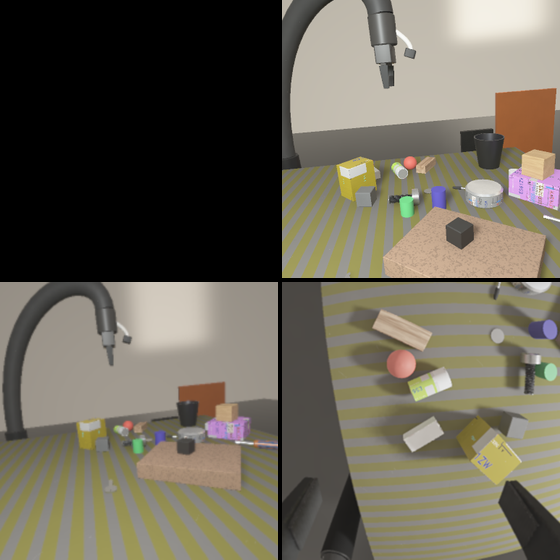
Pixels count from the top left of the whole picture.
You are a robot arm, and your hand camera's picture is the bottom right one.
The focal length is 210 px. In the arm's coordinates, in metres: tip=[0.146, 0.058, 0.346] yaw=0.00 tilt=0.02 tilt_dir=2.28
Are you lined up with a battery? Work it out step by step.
Battery: at (429, 384)
Spot straight below the gripper: (404, 387)
Gap right in the picture: about 0.037 m
Gap up in the picture: about 0.013 m
Picture right, in the arm's axes = (cos(yaw), sin(yaw)) = (cos(0.00), sin(0.00)) = (1.000, 0.000)
Picture up, in the arm's axes = (-sin(yaw), cos(yaw)) = (0.000, 1.000)
Move = gap right * picture right + gap up * picture up = 0.037 * (1.000, 0.000) + 0.013 * (0.000, 1.000) = (0.037, 0.013) m
Goal = tip + move = (0.146, 0.058) + (0.037, 0.013) = (0.183, 0.071) m
Distance to move = sqrt(0.037^2 + 0.013^2) = 0.039 m
Lined up (within 0.02 m)? 0.039 >= 0.02, so no
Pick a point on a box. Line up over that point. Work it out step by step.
Box: at (487, 450)
Spot straight below the gripper: (404, 387)
Gap right in the picture: about 0.123 m
Gap up in the picture: about -0.067 m
Picture right, in the arm's axes = (cos(yaw), sin(yaw)) = (cos(0.00), sin(0.00)) = (1.000, 0.000)
Picture up, in the arm's axes = (-sin(yaw), cos(yaw)) = (0.000, 1.000)
Move = gap right * picture right + gap up * picture up = 0.123 * (1.000, 0.000) + (-0.067) * (0.000, 1.000) = (0.123, -0.067) m
Goal = tip + move = (0.146, 0.058) + (0.123, -0.067) = (0.269, -0.009) m
Distance to move = sqrt(0.123^2 + (-0.067)^2) = 0.140 m
Already lined up (within 0.02 m)? 0.140 >= 0.02, so no
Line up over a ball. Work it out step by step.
Ball: at (401, 364)
Spot straight below the gripper: (404, 387)
Gap right in the picture: about -0.006 m
Gap up in the picture: about 0.042 m
Picture right, in the arm's axes = (cos(yaw), sin(yaw)) = (cos(0.00), sin(0.00)) = (1.000, 0.000)
Picture up, in the arm's axes = (-sin(yaw), cos(yaw)) = (0.000, 1.000)
Move = gap right * picture right + gap up * picture up = -0.006 * (1.000, 0.000) + 0.042 * (0.000, 1.000) = (-0.006, 0.042) m
Goal = tip + move = (0.146, 0.058) + (-0.006, 0.042) = (0.140, 0.100) m
Distance to move = sqrt((-0.006)^2 + 0.042^2) = 0.042 m
Already lined up (within 0.02 m)? 0.042 >= 0.02, so no
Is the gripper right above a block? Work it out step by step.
Block: at (422, 434)
Spot straight below the gripper: (404, 387)
Gap right in the picture: about 0.034 m
Gap up in the picture: about -0.071 m
Picture right, in the arm's axes = (cos(yaw), sin(yaw)) = (cos(0.00), sin(0.00)) = (1.000, 0.000)
Picture up, in the arm's axes = (-sin(yaw), cos(yaw)) = (0.000, 1.000)
Move = gap right * picture right + gap up * picture up = 0.034 * (1.000, 0.000) + (-0.071) * (0.000, 1.000) = (0.034, -0.071) m
Goal = tip + move = (0.146, 0.058) + (0.034, -0.071) = (0.180, -0.013) m
Distance to move = sqrt(0.034^2 + (-0.071)^2) = 0.079 m
Lined up (within 0.02 m)? 0.079 >= 0.02, so no
